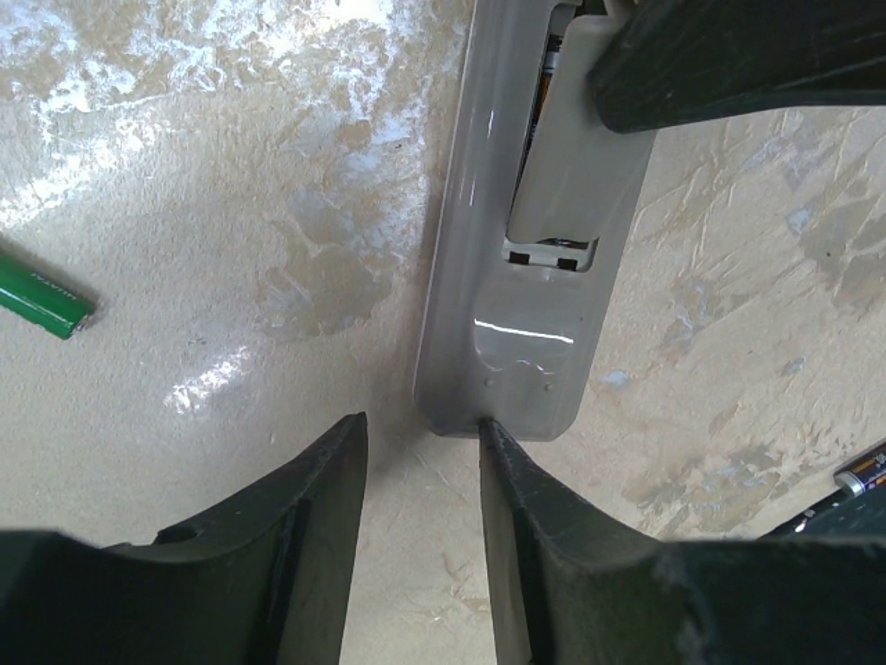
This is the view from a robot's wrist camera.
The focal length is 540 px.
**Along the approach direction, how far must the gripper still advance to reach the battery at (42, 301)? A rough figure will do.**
~1 cm.

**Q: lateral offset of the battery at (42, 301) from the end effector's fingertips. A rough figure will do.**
9 cm to the left.

